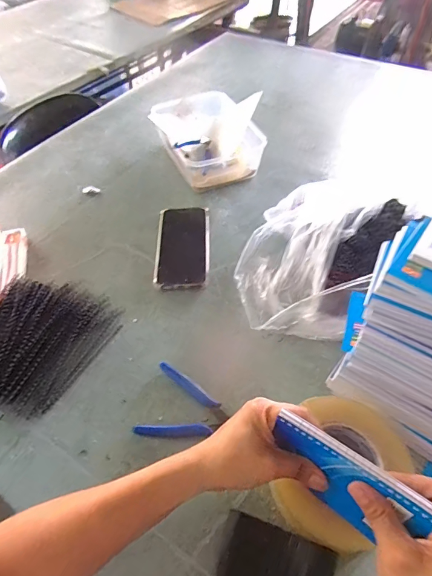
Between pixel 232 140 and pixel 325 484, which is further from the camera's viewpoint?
pixel 232 140

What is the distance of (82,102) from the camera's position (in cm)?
145.8

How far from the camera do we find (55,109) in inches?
50.51

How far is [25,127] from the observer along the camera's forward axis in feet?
3.740

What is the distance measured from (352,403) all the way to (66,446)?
0.318 meters

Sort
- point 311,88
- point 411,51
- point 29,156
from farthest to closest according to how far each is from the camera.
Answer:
point 411,51 > point 311,88 > point 29,156

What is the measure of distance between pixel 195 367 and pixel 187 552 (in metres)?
0.197

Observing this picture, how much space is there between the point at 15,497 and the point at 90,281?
289 millimetres

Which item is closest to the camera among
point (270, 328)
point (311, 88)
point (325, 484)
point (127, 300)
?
point (325, 484)

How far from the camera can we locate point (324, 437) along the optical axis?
0.280 metres

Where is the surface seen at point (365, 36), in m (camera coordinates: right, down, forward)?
(0.579, -0.973, 1.420)

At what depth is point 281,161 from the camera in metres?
0.730

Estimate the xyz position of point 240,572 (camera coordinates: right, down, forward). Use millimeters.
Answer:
(21, 248, 311)

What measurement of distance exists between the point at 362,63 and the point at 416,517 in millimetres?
1438

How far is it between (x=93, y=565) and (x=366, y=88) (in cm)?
125.3

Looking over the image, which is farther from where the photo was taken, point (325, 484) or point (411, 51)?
point (411, 51)

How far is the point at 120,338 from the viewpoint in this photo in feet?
1.617

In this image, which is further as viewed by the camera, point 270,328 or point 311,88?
point 311,88

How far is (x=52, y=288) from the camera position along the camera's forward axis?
20.14 inches

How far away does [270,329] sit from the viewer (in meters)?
0.482

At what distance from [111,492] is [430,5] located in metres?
2.047

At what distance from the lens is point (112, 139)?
2.801 feet

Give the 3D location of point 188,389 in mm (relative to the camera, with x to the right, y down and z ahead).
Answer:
(-33, 124, 441)
